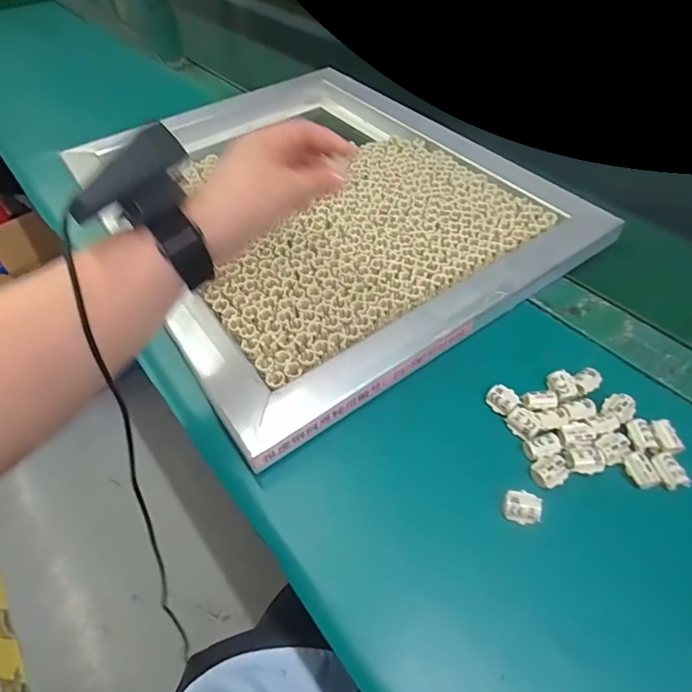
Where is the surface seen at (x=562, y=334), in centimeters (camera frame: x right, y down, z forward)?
(18.7, -1.0, 39.3)

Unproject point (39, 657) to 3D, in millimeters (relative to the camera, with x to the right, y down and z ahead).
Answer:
(-648, 658, 960)

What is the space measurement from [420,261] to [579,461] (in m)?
0.216

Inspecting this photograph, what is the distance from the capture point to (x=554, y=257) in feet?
1.376

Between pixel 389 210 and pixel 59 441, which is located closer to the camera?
pixel 389 210

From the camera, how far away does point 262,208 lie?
1.018 ft

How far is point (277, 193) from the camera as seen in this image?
312 mm

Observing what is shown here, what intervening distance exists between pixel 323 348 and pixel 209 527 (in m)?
0.870

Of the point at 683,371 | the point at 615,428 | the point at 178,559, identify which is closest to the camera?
the point at 615,428

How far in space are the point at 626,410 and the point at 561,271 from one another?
15.1cm

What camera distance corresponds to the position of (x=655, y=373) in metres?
0.361

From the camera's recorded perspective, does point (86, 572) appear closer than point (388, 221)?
No

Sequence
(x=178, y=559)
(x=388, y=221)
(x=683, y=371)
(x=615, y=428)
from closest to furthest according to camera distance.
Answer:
(x=615, y=428) < (x=683, y=371) < (x=388, y=221) < (x=178, y=559)

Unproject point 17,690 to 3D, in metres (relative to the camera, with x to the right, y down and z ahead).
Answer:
(-0.625, 0.657, 0.865)

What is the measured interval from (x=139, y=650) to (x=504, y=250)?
3.399 ft

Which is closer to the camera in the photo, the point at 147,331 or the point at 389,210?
the point at 147,331

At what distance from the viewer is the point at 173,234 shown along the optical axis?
0.279 m

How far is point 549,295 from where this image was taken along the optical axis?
1.378ft

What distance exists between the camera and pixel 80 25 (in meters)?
1.034

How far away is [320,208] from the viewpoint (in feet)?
1.580

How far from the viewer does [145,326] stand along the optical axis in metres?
0.295

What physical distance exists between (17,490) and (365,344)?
1299mm

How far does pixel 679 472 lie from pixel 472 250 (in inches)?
9.44
